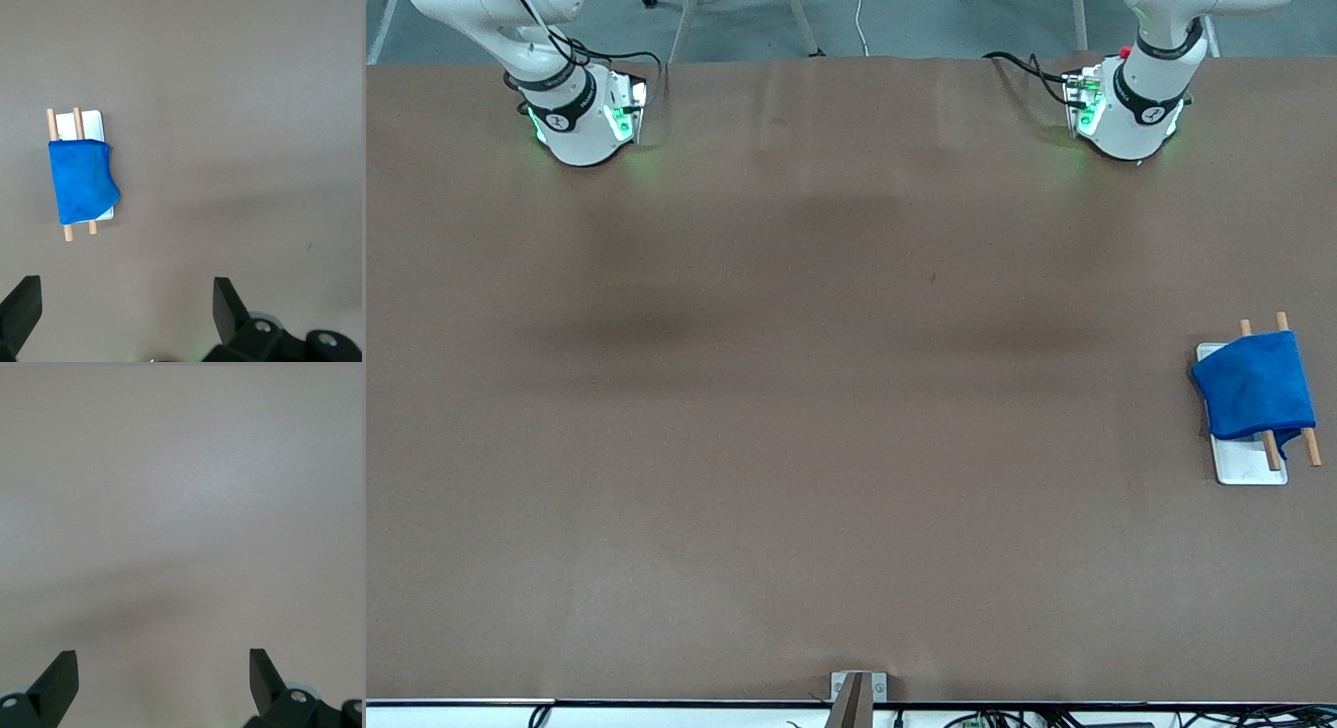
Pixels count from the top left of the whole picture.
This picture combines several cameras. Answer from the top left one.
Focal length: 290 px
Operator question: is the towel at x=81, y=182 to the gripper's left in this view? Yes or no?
yes
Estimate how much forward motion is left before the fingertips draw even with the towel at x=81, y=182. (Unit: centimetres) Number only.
37.7
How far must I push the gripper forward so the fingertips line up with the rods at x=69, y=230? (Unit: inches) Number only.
14.9
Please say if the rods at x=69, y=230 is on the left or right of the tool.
left
